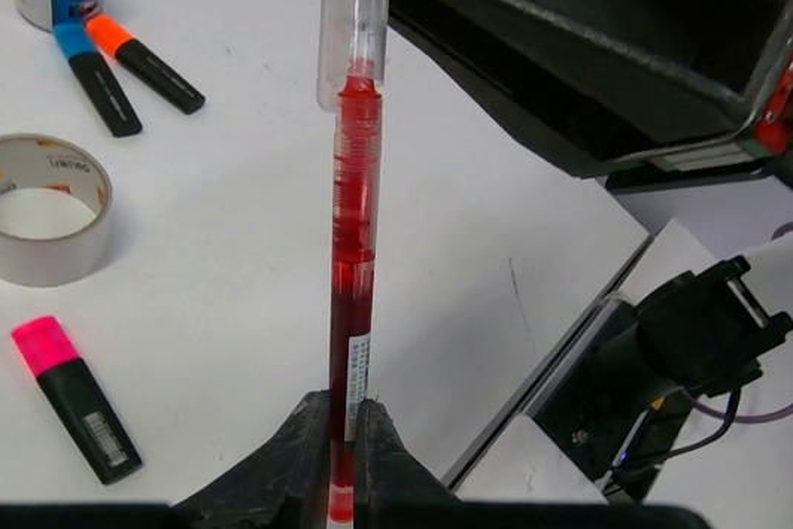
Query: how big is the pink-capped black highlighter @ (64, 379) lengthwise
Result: 10.6 cm
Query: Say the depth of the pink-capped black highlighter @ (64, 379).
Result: 32.7 cm
